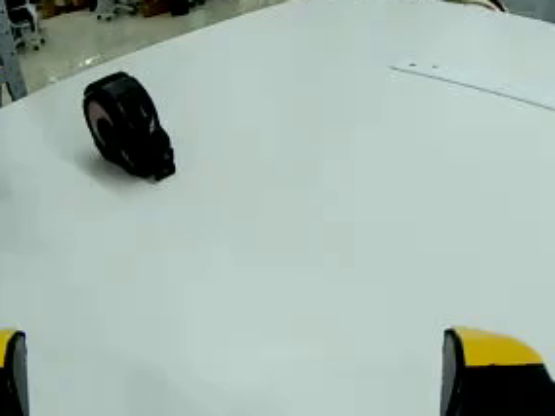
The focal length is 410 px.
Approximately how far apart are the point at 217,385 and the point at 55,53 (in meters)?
3.991

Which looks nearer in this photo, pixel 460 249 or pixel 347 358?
pixel 347 358

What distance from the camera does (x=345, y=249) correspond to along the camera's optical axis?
28.0 centimetres

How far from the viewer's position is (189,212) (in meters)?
0.319

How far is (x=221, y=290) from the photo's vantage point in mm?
256

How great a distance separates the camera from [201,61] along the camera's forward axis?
619mm

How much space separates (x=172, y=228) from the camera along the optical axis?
0.998 ft

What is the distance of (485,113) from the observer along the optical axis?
430 millimetres

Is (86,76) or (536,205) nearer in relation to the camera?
(536,205)

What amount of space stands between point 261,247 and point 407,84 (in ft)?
1.104

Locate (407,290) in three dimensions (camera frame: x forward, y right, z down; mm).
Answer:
(248, 82, 54)

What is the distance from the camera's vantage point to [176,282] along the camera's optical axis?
0.262m

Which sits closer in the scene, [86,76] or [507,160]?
[507,160]

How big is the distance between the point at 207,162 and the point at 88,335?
0.201m

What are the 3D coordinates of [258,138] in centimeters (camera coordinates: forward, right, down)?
(40.8, -1.9, -6.9)

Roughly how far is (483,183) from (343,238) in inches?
5.66

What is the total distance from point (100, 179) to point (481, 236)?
32.9 centimetres

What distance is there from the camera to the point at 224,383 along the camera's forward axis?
20.4cm

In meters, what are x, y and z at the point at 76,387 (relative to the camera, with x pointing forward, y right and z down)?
(0.195, -0.107, 0.105)

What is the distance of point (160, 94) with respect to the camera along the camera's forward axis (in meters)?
0.519

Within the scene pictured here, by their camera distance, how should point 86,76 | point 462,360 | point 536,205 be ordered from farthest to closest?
1. point 86,76
2. point 536,205
3. point 462,360

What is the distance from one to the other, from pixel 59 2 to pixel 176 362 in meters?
5.786

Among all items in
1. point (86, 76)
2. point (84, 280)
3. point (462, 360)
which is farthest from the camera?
point (86, 76)
